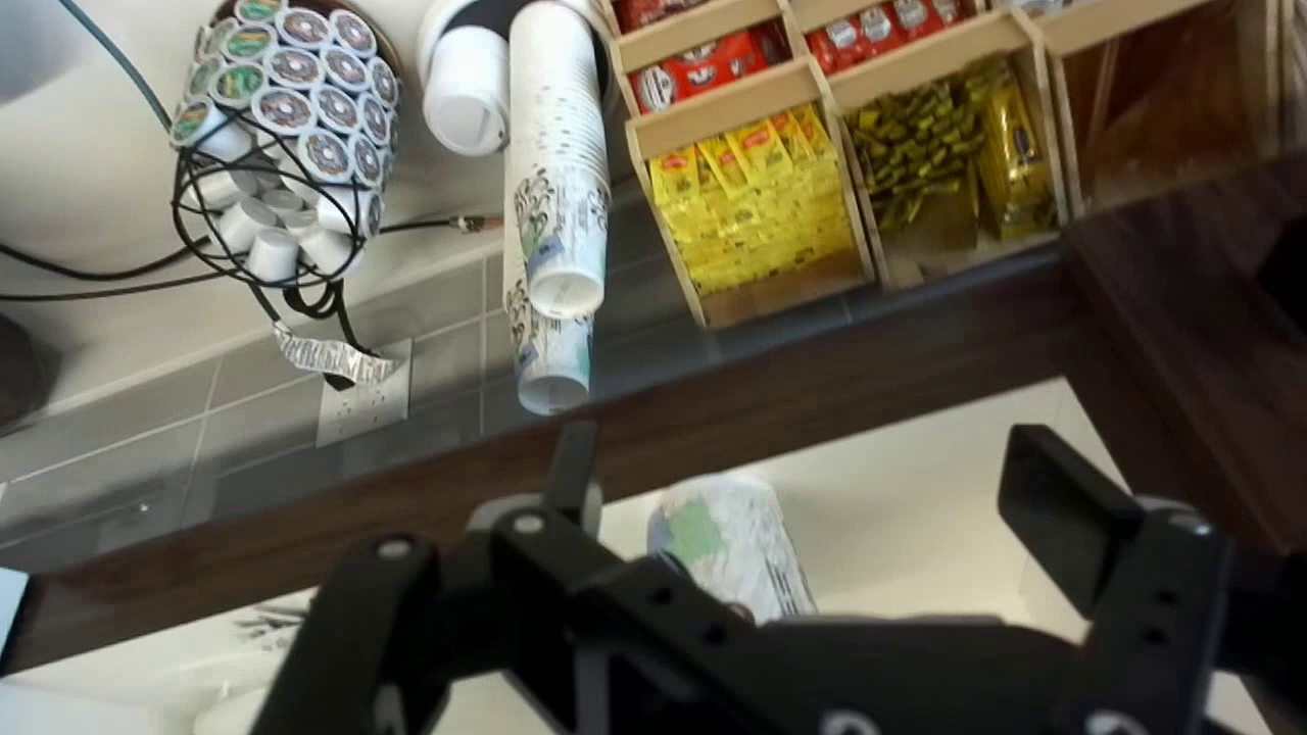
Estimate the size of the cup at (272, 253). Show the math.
True size ≈ 5.5 cm
Endpoints: (270, 283), (274, 226)
Size in pixels = √((274 - 270)² + (283 - 226)²) = 57 px
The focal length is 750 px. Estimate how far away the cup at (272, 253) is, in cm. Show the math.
Distance from the camera = focal length · true size / size in pixels = 750 · 5.5 / 57 = 72.4 cm
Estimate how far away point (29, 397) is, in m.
1.060
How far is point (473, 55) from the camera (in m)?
0.777
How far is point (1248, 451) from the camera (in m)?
0.245
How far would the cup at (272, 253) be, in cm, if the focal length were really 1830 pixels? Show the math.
Distance from the camera = focal length · true size / size in pixels = 1830 · 5.5 / 57 = 176.6 cm
